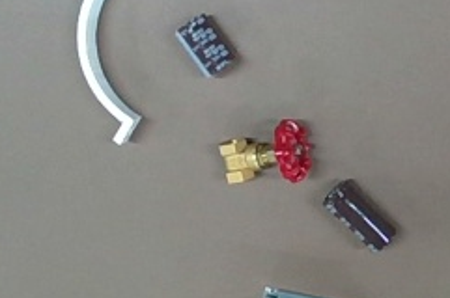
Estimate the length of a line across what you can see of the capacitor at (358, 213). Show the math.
Actual span ≈ 6.7 cm
Endpoints: (332, 187), (389, 244)
Span in the image = √((389 - 332)² + (244 - 187)²) = 81 px
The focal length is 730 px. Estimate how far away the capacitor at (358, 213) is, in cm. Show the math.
Depth = focal length × actual span / span in the image = 730 × 6.7 / 81 = 60.4 cm
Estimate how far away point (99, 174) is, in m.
0.639
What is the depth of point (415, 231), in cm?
62.7
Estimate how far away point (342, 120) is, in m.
0.617
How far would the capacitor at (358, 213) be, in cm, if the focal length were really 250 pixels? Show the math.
Depth = focal length × actual span / span in the image = 250 × 6.7 / 81 = 20.7 cm
